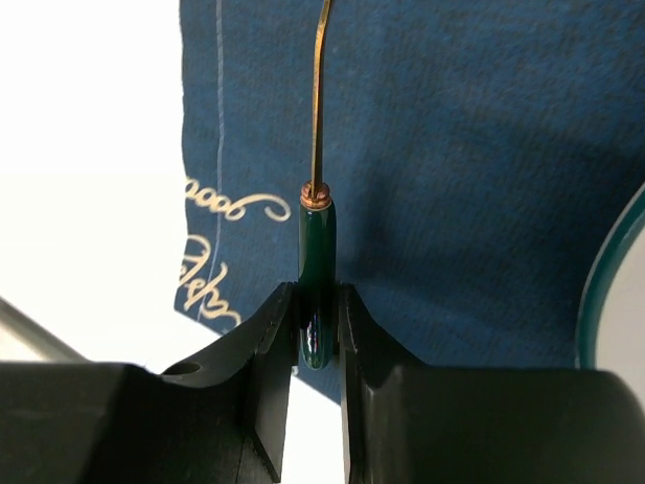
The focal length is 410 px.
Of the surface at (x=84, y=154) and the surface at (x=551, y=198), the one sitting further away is the surface at (x=84, y=154).
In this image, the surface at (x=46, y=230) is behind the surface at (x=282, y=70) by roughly 16.0 cm.
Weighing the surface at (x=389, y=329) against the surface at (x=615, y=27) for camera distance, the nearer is the surface at (x=615, y=27).
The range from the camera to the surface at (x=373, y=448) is 4.0 cm.
